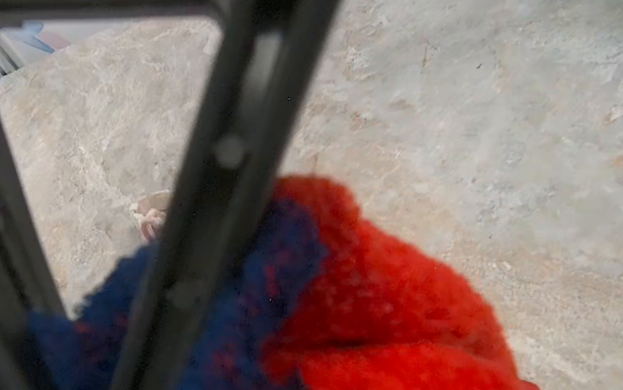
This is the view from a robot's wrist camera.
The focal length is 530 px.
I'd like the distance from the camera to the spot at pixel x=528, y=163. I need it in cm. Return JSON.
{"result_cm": 32.5}

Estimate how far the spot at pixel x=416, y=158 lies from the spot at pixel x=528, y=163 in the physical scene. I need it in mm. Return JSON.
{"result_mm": 60}

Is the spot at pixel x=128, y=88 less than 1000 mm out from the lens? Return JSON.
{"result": true}

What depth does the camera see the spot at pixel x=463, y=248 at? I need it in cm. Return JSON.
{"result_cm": 30.4}

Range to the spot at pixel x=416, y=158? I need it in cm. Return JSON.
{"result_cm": 35.5}

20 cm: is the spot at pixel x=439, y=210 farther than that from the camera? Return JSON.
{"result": true}

